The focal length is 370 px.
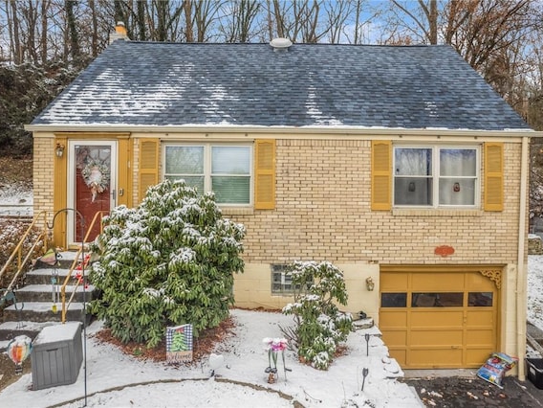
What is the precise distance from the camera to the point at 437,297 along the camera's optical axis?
8.62m

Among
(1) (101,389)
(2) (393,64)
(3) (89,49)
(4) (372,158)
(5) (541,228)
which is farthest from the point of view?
(3) (89,49)

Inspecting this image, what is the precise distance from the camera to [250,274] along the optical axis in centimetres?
833

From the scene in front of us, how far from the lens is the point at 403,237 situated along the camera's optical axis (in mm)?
8285

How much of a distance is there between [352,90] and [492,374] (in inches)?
289

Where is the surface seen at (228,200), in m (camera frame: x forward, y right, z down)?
(8.51, -0.97, -0.08)

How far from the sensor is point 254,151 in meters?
8.38

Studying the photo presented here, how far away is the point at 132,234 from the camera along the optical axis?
6.18m

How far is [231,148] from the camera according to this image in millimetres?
8501

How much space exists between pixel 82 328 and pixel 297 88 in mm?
7069

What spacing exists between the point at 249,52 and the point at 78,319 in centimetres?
841

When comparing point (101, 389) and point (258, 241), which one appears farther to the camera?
point (258, 241)

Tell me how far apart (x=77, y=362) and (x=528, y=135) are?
971 centimetres

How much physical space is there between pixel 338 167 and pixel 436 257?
3.01 metres

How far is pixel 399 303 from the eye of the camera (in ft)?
28.3

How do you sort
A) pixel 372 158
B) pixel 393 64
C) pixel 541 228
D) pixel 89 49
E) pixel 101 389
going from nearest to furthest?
1. pixel 101 389
2. pixel 372 158
3. pixel 393 64
4. pixel 541 228
5. pixel 89 49

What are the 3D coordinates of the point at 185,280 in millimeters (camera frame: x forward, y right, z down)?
(5980, -1364, 1215)

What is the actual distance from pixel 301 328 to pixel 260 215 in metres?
2.78

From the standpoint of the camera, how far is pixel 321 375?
5900mm

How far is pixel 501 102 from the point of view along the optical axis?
348 inches

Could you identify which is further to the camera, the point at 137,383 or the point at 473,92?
the point at 473,92

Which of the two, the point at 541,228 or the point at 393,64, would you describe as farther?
the point at 541,228

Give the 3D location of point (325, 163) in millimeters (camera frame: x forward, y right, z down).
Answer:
(8317, 1220, -914)
